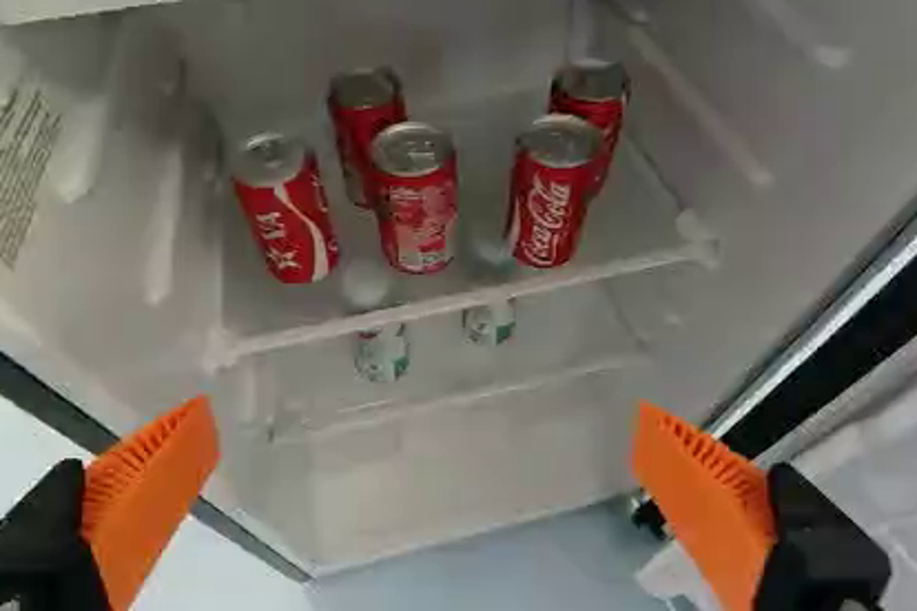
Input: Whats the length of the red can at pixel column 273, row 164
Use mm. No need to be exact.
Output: 107
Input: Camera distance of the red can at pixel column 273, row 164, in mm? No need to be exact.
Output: 338
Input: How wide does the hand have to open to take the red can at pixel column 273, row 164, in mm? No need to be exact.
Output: 52
